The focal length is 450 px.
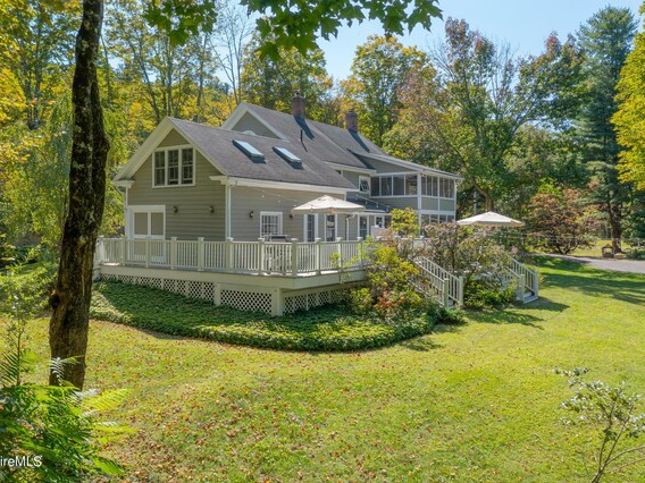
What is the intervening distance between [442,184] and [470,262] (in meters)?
15.2

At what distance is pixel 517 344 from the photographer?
994cm

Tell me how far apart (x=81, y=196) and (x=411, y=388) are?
547 centimetres

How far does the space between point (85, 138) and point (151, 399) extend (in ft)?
13.5

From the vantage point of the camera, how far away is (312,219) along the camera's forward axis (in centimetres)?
1823

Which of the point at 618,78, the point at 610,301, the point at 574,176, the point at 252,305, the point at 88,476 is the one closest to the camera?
the point at 88,476

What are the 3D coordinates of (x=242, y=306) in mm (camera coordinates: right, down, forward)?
(-2209, 1801, 12395)

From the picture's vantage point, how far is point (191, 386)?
706 centimetres

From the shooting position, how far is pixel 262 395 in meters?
6.71

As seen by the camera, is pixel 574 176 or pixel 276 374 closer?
pixel 276 374

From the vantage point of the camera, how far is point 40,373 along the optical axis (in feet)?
25.0

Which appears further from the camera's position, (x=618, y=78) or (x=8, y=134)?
(x=618, y=78)

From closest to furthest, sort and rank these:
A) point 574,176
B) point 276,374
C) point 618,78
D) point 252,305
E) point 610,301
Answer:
1. point 276,374
2. point 252,305
3. point 610,301
4. point 574,176
5. point 618,78

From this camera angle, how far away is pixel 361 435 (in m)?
5.75

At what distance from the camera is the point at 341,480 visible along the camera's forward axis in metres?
4.89

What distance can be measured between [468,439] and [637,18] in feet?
149

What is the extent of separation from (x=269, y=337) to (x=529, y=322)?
23.5 ft

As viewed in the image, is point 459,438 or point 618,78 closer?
point 459,438

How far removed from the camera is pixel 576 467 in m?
5.14

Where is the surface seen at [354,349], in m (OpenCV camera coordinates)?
(0.69, 2.31, 9.57)

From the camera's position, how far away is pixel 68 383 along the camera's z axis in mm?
3683

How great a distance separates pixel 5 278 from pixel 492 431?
7.81 m

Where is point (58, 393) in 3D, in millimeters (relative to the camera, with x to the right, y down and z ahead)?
(-2096, 1213, 3560)
